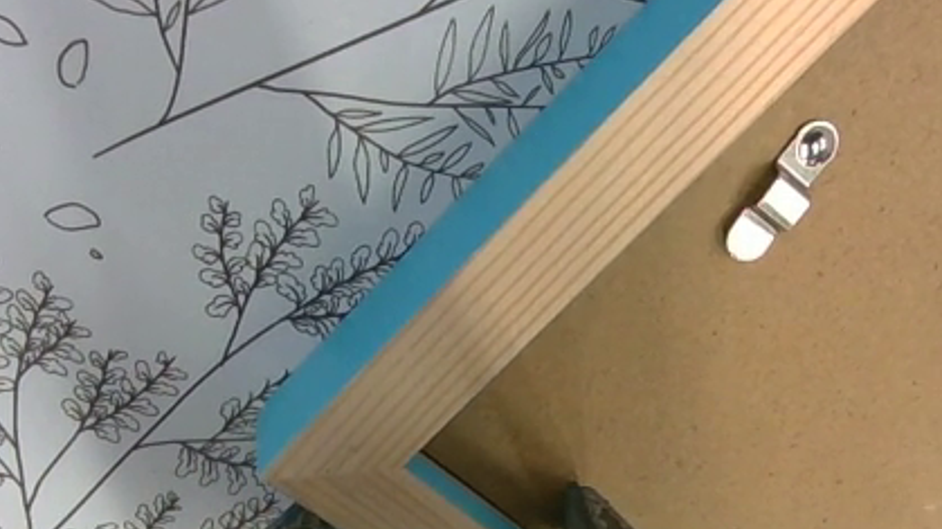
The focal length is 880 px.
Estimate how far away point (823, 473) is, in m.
0.16
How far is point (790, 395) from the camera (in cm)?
14.8
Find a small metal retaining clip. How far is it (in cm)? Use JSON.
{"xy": [752, 232], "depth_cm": 13.0}
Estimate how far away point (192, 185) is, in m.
0.12
